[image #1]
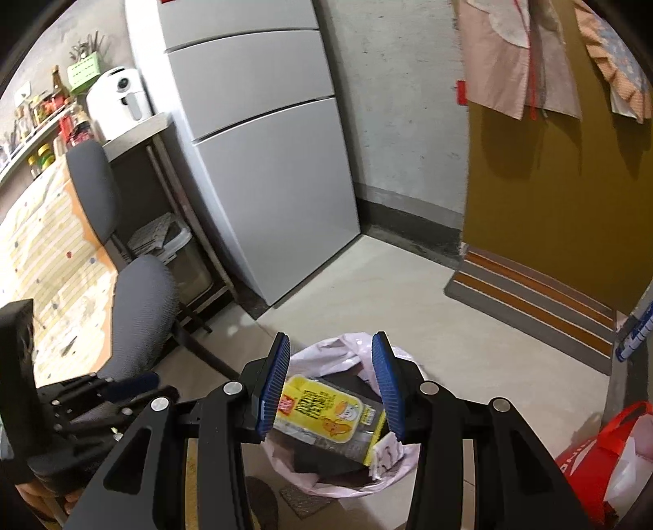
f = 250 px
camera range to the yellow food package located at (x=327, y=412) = 14 inches
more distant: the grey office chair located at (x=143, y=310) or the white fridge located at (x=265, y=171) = the white fridge
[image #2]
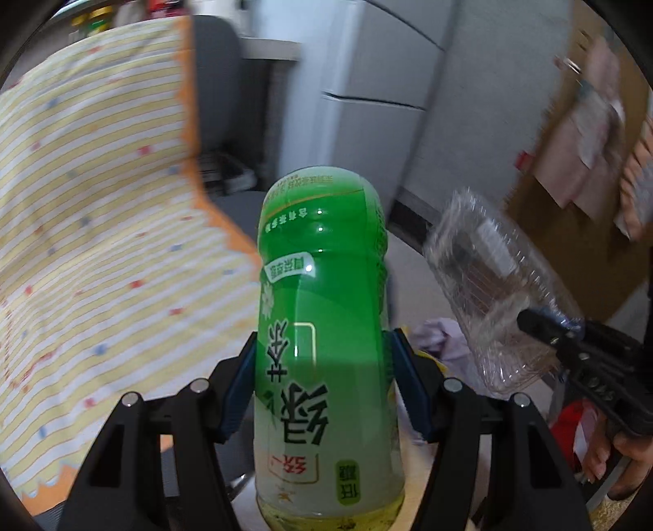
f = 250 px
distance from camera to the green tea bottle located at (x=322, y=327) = 3 inches
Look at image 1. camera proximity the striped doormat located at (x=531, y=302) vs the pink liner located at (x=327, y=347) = the pink liner
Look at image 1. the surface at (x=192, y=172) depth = 25 inches
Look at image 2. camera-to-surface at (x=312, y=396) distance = 3 inches
